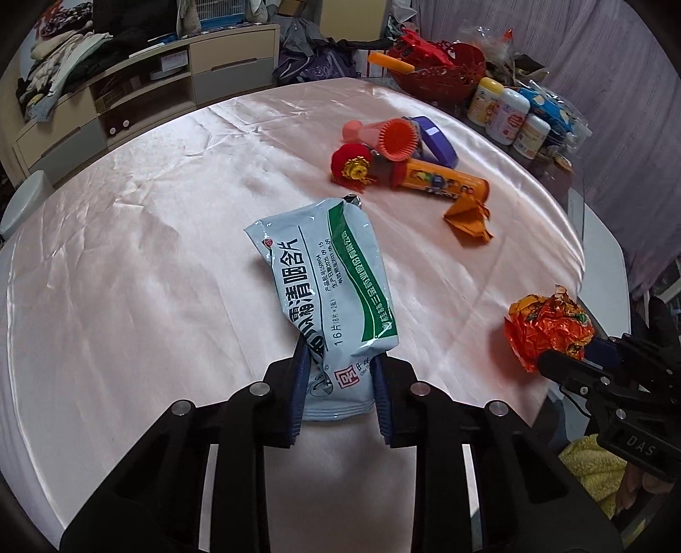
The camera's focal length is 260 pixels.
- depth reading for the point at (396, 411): 7.0 centimetres
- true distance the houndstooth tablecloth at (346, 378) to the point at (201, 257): houndstooth tablecloth not found
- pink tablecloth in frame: yes
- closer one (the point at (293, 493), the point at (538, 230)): the point at (293, 493)
